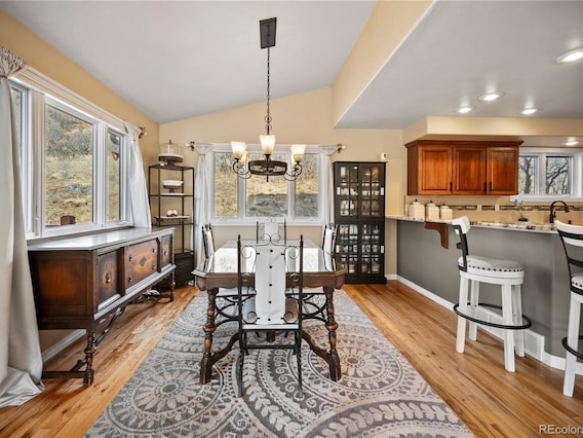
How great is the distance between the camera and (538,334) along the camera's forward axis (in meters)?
2.22

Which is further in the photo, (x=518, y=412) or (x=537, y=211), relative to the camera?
(x=537, y=211)

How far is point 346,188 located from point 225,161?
202cm

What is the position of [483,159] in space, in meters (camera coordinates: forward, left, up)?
(4.33, -2.97, 0.92)

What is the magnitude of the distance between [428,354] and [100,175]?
366 centimetres

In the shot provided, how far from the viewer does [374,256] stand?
4.36 meters

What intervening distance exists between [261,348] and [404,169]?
3.93 m

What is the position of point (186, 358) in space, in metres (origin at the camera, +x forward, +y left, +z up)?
(2.09, 0.85, -1.11)

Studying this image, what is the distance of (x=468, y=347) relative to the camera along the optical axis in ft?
7.84

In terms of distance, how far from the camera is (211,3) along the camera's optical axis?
2018 millimetres

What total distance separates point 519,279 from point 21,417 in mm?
3361

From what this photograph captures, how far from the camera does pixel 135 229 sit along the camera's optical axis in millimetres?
3167

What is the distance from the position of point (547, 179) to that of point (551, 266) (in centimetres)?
374

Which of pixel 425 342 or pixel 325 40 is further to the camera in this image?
pixel 325 40

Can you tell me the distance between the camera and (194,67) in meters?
2.85

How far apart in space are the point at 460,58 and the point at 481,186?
2.68 m

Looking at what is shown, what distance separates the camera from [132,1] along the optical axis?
1811mm

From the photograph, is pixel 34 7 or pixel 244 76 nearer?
pixel 34 7

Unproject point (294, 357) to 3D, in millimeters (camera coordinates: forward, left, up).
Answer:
(2142, -13, -1106)

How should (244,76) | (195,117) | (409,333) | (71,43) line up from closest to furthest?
1. (71,43)
2. (409,333)
3. (244,76)
4. (195,117)

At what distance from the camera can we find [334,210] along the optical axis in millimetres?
4295

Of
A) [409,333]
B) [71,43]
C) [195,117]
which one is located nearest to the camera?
[71,43]

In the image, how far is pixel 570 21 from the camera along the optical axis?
1890 mm
